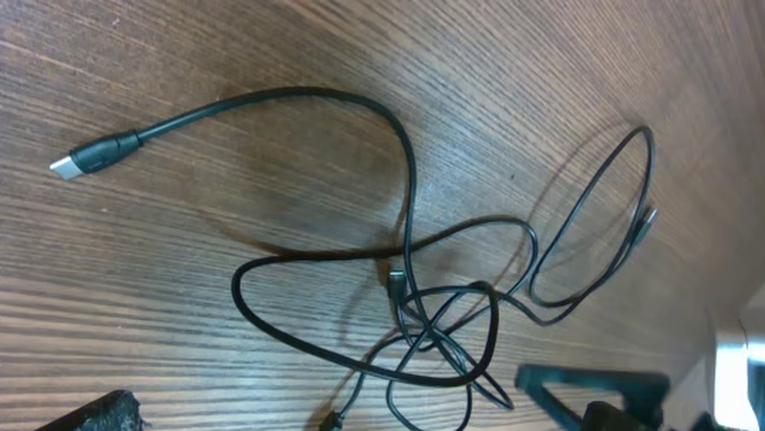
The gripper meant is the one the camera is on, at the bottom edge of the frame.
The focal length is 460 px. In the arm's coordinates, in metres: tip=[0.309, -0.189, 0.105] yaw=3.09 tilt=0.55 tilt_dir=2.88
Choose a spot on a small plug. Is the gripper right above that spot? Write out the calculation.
Small plug: pixel (332, 424)
Going straight down, the gripper lands at: (208, 201)
Gap right in the picture ≈ 0.049 m
Gap up in the picture ≈ -0.169 m
Picture right, in the arm's axes = (cos(yaw), sin(yaw)) = (cos(3.09), sin(3.09)) = (-0.999, 0.052)
Picture up, in the arm's axes = (-sin(yaw), cos(yaw)) = (-0.052, -0.999)
Move = gap right · picture right + gap up · picture up = 0.049 · (-0.999, 0.052) + (-0.169) · (-0.052, -0.999) = (-0.040, 0.171) m
Target = tip + move = (0.309, -0.189) + (-0.040, 0.171) = (0.269, -0.018) m
Distance to move = √((-0.040)² + 0.171²) = 0.176 m
Lined up (within 0.02 m)? 0.176 ≥ 0.02, so no
